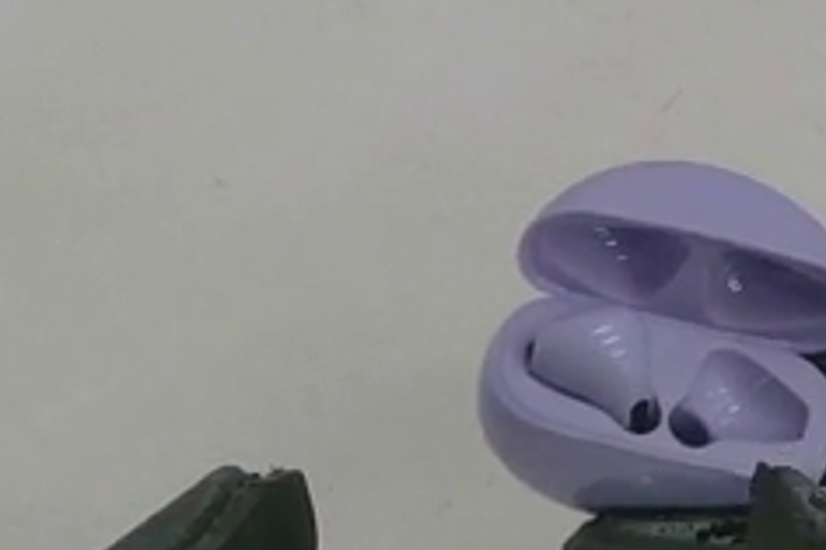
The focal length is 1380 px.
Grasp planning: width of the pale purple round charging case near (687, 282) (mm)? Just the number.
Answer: 43
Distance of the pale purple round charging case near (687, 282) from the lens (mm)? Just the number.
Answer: 184
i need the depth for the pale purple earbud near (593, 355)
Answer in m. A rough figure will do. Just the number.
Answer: 0.18
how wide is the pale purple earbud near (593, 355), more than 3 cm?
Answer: Nope.
